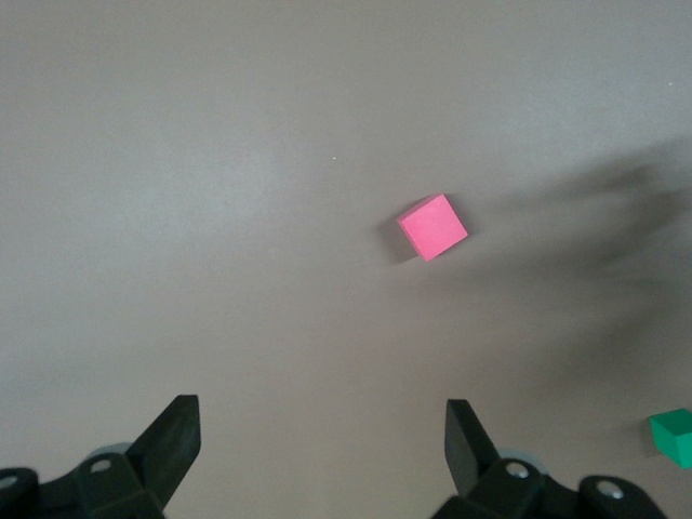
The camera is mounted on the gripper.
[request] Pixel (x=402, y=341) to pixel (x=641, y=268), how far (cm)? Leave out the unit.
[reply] 33.7
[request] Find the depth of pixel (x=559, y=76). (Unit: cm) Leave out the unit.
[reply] 52.5
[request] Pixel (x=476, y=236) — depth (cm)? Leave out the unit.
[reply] 56.0
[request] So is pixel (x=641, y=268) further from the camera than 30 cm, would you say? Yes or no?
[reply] yes
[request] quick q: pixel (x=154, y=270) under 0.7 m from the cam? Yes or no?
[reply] yes
